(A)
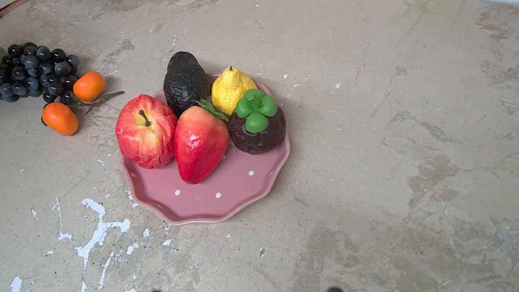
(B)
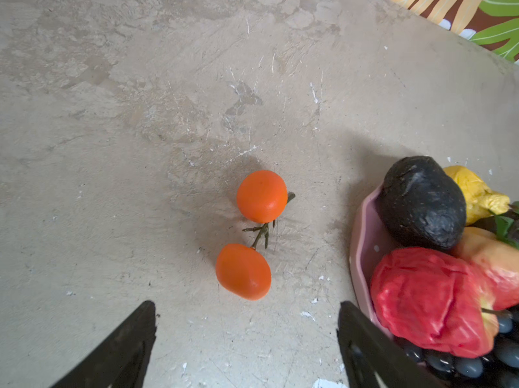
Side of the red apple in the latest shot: right.
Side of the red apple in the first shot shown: left.
